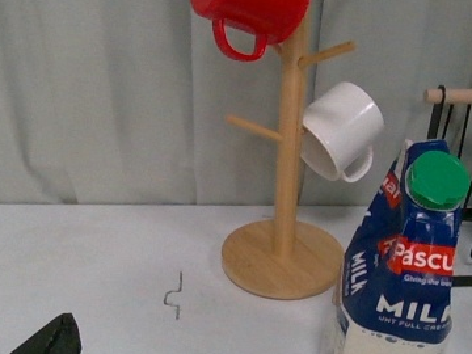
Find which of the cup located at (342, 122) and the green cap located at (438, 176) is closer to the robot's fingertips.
green cap
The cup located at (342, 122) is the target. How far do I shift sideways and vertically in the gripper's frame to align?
8.7 cm right, then 9.7 cm down
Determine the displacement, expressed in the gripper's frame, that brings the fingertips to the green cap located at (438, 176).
9.9 cm right, then 5.4 cm down, then 17.2 cm forward
